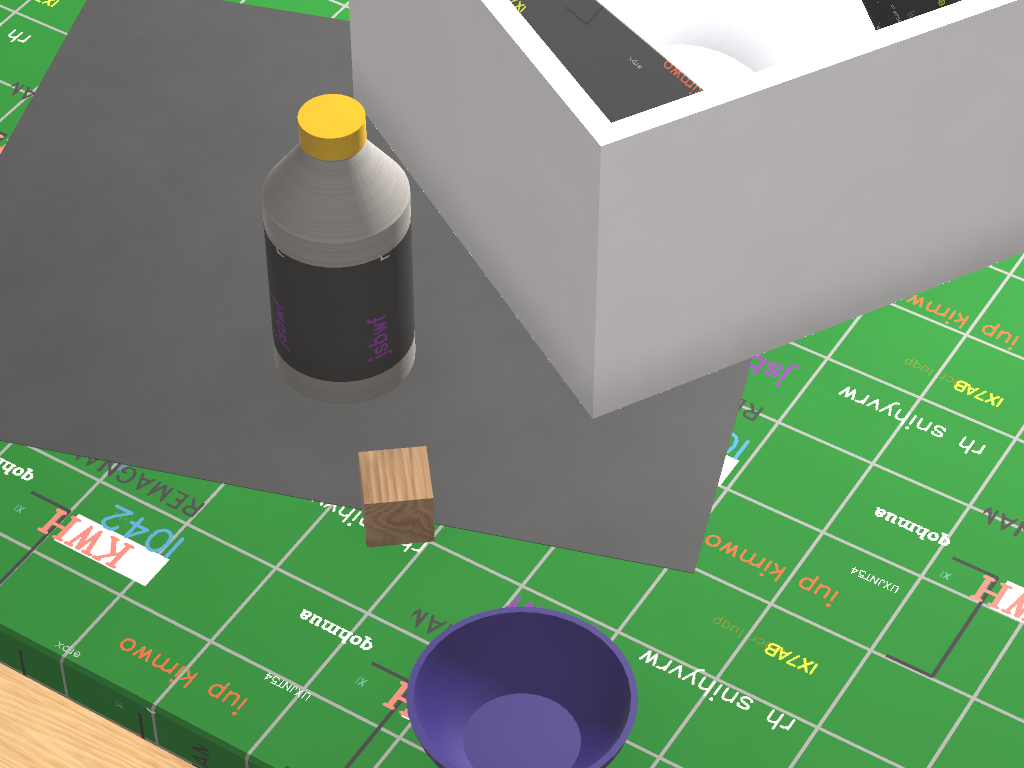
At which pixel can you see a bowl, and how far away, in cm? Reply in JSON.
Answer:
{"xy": [522, 693], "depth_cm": 124.8}

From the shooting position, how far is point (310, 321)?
4.379 ft

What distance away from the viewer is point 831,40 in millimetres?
1489

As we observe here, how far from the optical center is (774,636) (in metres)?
1.275

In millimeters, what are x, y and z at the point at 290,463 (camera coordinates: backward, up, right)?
(-1345, -37, -102)

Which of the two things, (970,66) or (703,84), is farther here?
(703,84)

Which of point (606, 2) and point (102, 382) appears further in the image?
point (606, 2)

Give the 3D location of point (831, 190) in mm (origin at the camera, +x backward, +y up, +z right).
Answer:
(-1337, 89, 147)

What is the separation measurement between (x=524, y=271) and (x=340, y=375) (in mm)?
102

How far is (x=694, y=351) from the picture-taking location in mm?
1368

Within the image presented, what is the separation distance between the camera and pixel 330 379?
53.51 inches

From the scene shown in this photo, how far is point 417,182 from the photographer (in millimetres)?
1477

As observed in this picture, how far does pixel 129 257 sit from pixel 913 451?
397 mm

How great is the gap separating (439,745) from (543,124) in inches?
11.05

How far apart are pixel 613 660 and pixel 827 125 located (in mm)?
264

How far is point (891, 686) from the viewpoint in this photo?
1.256m

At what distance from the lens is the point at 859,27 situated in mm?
1560

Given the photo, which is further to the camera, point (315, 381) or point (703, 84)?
point (703, 84)
